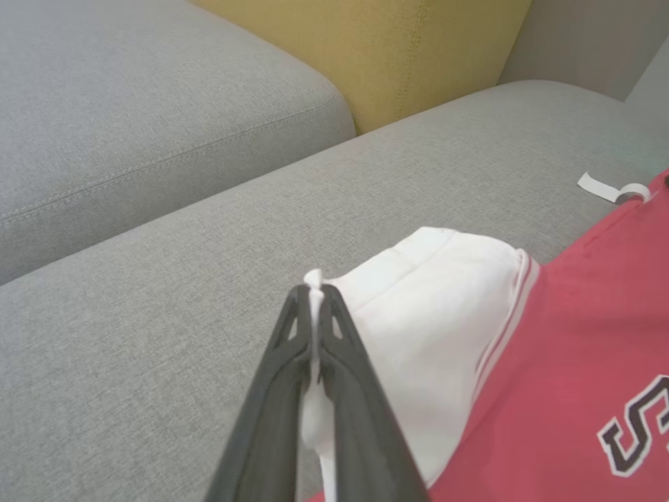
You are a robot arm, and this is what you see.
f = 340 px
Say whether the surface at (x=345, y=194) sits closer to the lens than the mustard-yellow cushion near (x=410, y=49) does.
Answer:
Yes.
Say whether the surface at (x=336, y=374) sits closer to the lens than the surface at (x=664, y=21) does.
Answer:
Yes.
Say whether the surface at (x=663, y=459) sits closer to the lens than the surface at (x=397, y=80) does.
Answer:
Yes.
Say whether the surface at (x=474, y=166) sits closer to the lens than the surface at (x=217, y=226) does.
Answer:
No.
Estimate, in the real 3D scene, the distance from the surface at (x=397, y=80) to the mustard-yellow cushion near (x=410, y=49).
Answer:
Roughly 1.8 inches.
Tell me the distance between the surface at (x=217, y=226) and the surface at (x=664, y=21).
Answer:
Roughly 32.0 inches.
